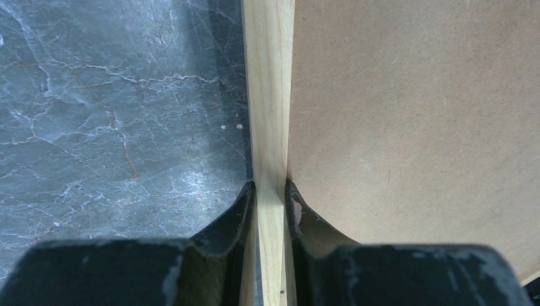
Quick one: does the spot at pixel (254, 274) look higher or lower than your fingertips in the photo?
lower

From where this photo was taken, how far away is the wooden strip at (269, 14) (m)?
0.091 m

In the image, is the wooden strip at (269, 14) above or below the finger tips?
above

